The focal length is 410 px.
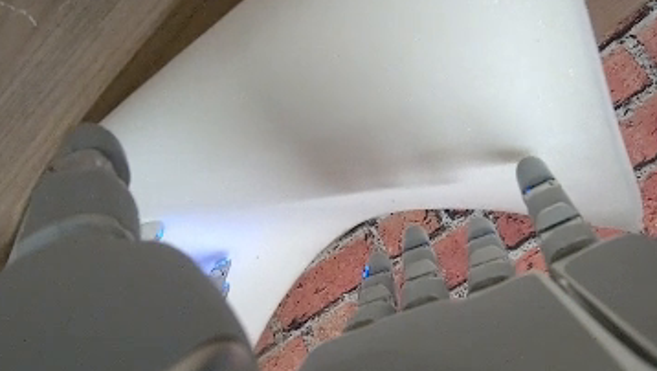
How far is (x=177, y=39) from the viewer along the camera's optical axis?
0.838 feet

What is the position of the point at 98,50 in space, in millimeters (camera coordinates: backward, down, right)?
(-241, -68, -126)

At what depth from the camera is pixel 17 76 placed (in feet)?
0.766

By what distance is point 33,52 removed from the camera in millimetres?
229

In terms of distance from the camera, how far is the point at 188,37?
0.258 m

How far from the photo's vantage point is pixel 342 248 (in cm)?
59.3

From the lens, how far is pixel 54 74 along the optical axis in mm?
241

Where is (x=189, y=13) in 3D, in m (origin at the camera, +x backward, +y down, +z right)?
(-0.247, -0.090, -0.078)

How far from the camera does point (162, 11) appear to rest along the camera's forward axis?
0.239 metres

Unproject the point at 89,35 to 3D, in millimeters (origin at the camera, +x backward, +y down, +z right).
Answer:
(-233, -73, -127)

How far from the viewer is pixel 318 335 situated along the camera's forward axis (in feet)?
1.907

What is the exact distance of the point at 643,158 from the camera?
0.438m
